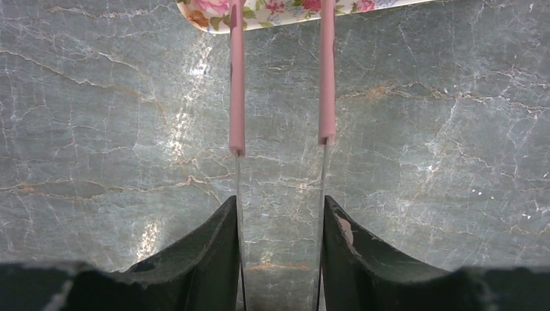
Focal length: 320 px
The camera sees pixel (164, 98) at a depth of 22 cm.
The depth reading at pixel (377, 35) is 21 cm.
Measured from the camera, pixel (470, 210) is 27 cm away.
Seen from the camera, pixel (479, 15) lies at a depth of 21 cm.
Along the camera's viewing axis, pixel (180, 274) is 6 cm out.
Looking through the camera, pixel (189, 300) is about 6 cm away.
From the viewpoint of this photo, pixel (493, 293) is 3 cm away.
